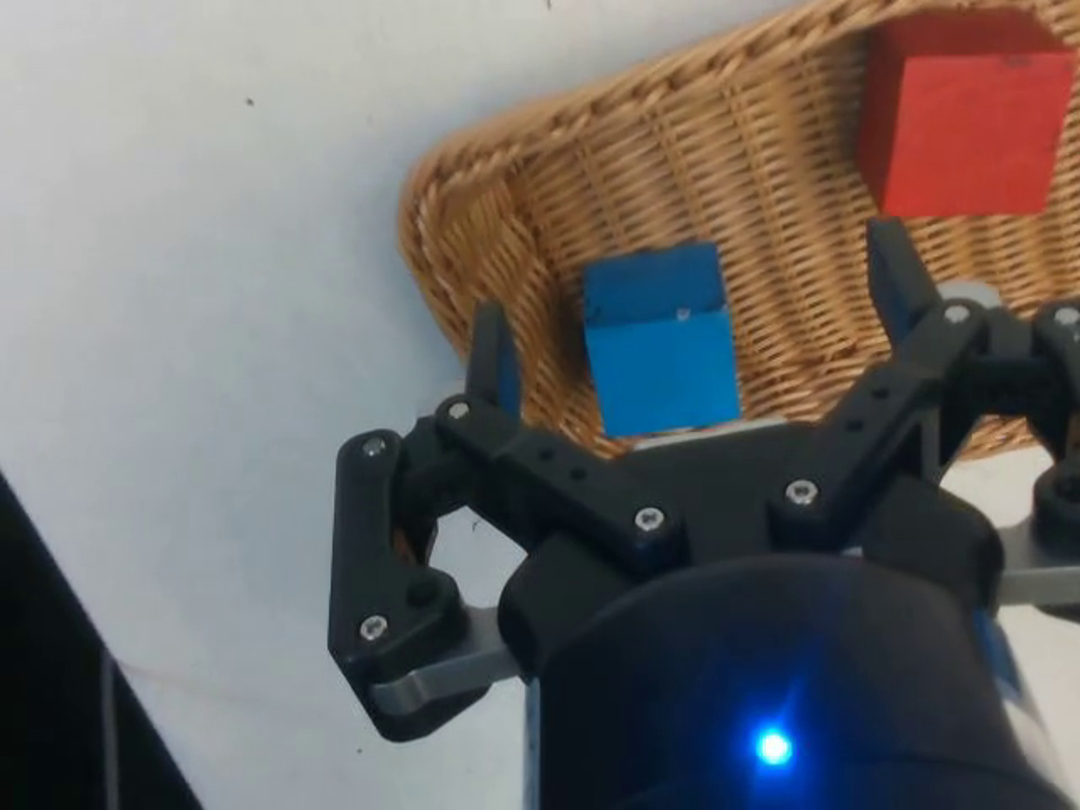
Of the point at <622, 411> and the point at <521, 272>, the point at <622, 411> is higher.
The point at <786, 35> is 6.3 cm above the tabletop.
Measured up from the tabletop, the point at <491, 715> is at 0.0 cm.
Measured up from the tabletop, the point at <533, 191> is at 1.5 cm.
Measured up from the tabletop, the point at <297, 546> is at 0.0 cm.
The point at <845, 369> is 1.7 cm above the tabletop.
